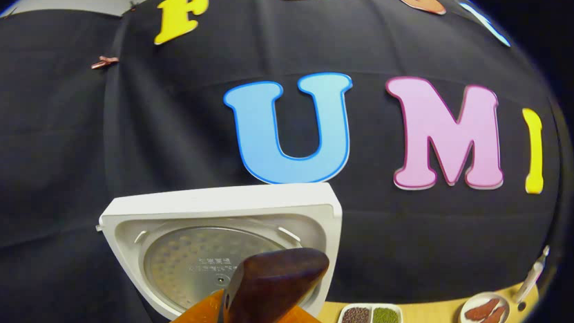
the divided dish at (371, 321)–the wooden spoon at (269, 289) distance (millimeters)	515
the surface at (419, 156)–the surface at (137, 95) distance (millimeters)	820
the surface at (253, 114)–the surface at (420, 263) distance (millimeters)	646
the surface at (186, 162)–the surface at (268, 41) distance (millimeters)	470
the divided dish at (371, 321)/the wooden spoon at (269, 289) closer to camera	wooden spoon
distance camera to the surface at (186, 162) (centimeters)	59.2
